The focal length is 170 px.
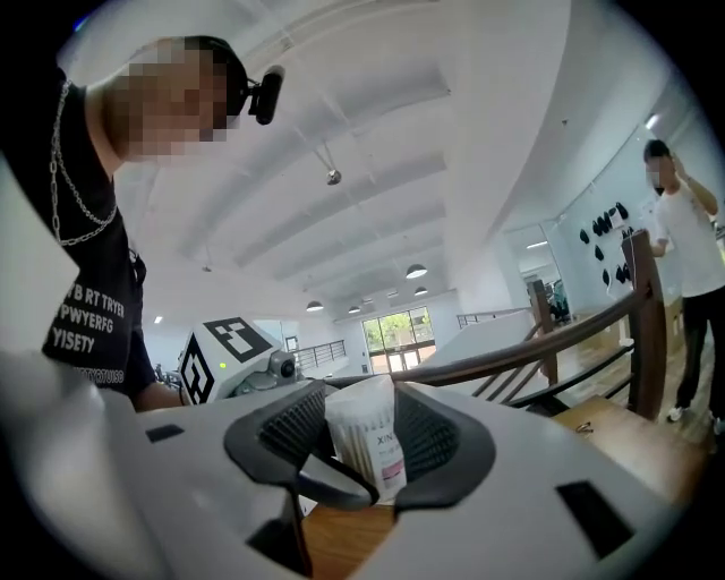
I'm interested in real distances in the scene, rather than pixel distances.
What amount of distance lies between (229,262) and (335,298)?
3894 mm

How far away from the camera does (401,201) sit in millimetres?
3360

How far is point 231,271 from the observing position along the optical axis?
4193 mm

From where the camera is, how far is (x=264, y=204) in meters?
2.642

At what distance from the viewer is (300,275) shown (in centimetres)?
541.2

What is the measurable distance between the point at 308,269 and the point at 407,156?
3.896 meters

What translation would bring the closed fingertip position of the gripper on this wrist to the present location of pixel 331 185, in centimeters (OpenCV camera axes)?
(-34.1, -130.5, 158.3)

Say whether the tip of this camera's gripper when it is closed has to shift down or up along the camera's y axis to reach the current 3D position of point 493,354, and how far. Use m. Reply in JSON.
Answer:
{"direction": "down", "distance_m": 0.156}

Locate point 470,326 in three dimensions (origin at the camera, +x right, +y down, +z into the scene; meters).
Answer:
(1.272, 0.344, 1.810)

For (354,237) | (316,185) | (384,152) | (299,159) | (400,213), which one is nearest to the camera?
(299,159)

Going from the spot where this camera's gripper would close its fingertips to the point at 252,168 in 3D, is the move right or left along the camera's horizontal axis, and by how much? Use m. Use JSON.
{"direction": "left", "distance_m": 1.571}

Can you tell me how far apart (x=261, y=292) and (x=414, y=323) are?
541.0 centimetres

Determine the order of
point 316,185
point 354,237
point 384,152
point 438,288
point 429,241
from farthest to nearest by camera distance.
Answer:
point 438,288 > point 429,241 > point 354,237 > point 316,185 > point 384,152

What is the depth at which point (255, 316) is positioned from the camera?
15.708 ft

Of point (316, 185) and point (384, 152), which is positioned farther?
point (316, 185)

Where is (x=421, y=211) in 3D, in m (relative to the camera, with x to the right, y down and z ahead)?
(1.448, -2.111, 3.800)

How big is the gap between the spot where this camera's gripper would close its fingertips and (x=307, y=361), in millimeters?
6545

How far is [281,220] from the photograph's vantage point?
10.501 ft

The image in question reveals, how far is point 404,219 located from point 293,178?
275.2 cm

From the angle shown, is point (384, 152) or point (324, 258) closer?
point (384, 152)

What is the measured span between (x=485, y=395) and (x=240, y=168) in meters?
4.332

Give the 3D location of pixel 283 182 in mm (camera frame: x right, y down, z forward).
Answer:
(-1278, -1861, 2329)

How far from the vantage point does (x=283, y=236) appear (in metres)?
3.584

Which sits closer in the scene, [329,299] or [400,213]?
[400,213]

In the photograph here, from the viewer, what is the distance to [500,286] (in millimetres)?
2671

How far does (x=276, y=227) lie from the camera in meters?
3.370

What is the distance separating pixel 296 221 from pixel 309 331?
13.292 ft
